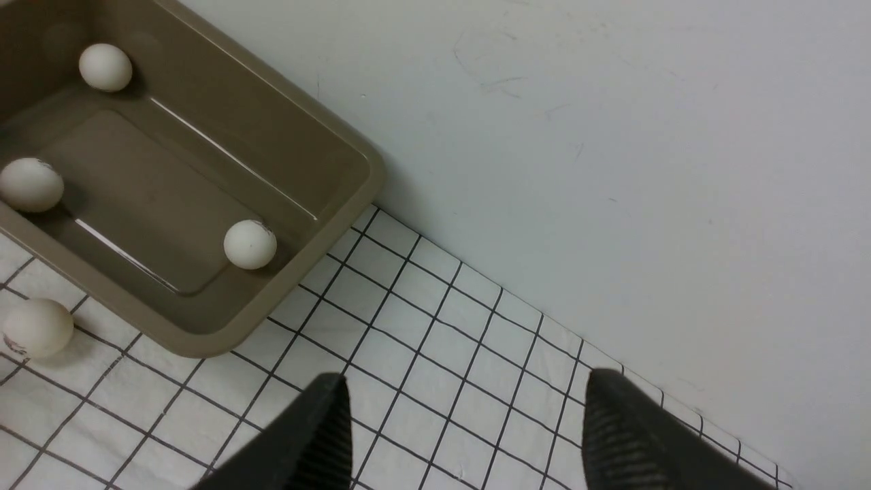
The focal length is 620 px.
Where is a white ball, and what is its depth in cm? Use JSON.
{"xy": [31, 182], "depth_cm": 44.7}
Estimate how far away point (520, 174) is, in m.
0.495
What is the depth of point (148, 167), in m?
0.524
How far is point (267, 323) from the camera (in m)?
0.494
